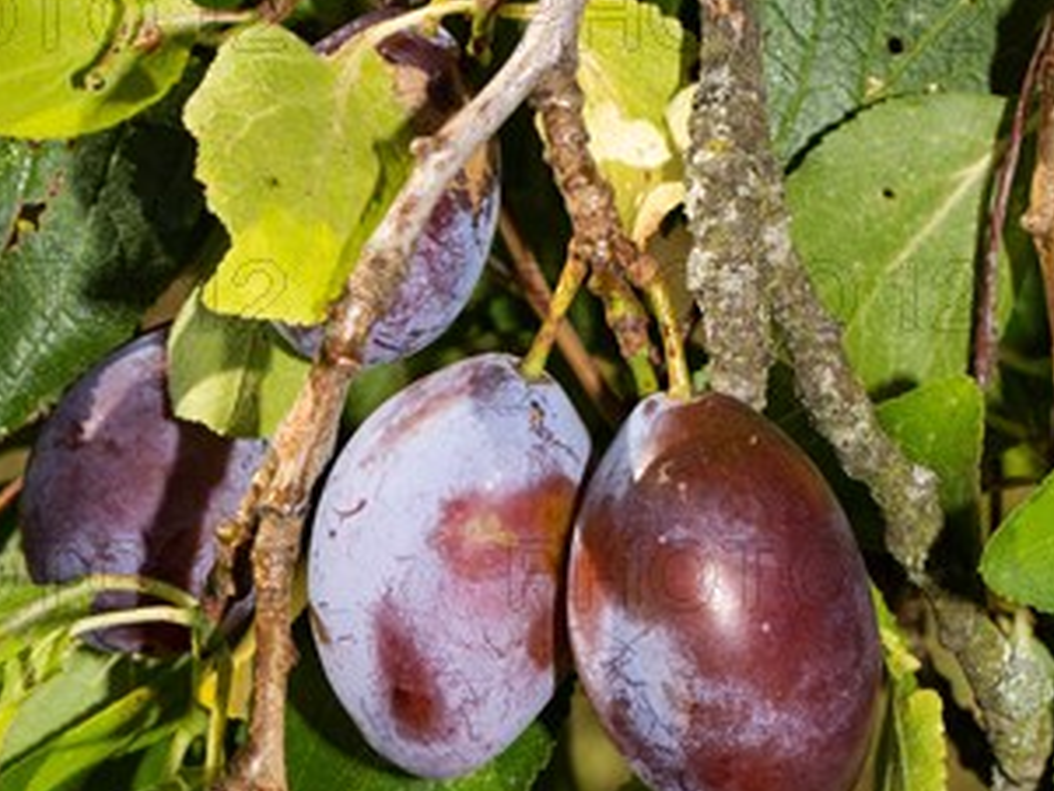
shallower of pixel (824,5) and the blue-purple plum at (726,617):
blue-purple plum at (726,617)
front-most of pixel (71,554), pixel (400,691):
pixel (400,691)
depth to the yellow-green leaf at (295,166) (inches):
16.4
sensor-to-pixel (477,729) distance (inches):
16.1
